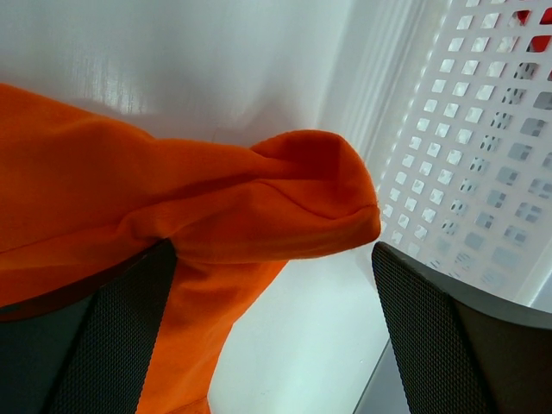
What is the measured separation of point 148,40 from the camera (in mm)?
113

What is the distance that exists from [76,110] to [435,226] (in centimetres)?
16.3

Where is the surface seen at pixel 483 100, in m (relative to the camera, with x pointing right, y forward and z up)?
(0.094, 0.153, 0.049)

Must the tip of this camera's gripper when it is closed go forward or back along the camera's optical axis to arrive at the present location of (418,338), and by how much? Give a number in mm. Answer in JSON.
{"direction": "back", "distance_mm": 49}

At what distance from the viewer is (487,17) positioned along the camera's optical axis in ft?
0.51

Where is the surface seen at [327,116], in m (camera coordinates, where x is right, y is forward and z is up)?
(0.026, 0.173, 0.047)

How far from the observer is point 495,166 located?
14.5 centimetres

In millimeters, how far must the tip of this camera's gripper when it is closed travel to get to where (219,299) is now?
38

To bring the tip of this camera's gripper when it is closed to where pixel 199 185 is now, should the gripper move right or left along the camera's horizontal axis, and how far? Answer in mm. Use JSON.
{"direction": "left", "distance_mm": 28}

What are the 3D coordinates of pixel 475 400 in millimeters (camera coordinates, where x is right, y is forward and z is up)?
(43, 73, -42)

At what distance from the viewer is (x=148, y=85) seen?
0.391 feet

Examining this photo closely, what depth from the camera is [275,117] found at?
6.14 inches

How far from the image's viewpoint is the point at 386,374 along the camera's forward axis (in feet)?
1.33

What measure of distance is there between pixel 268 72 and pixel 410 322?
11.1 cm

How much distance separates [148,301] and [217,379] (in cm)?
12.5

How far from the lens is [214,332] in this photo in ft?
0.57

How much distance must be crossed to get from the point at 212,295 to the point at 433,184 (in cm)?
12.3

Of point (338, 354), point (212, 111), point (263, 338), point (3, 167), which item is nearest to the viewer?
point (3, 167)

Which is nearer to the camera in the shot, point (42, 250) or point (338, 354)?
point (42, 250)

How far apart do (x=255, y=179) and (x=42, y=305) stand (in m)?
0.09

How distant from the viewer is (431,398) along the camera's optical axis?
92 mm

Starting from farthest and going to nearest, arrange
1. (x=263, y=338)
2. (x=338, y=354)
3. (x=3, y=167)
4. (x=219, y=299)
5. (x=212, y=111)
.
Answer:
(x=338, y=354) → (x=263, y=338) → (x=219, y=299) → (x=212, y=111) → (x=3, y=167)

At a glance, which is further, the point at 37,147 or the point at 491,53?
the point at 491,53

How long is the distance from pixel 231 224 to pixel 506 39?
144 millimetres

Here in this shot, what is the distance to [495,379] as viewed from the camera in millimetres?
65

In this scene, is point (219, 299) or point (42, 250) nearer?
point (42, 250)

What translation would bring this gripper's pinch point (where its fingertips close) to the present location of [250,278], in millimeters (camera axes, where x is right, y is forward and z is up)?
(-10, 13, -16)
